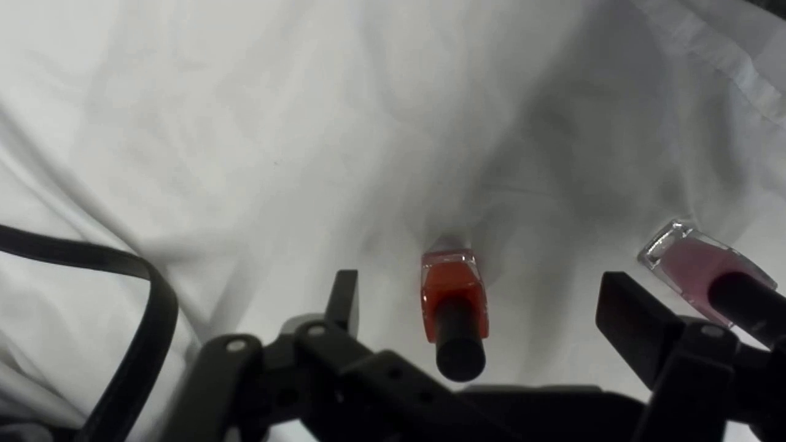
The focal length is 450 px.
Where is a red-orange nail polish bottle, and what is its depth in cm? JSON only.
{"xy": [454, 280], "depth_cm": 19.5}
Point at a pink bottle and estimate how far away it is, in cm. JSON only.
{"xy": [700, 271], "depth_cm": 18.3}
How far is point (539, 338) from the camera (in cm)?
23.5
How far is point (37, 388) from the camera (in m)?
0.254
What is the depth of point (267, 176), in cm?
22.4
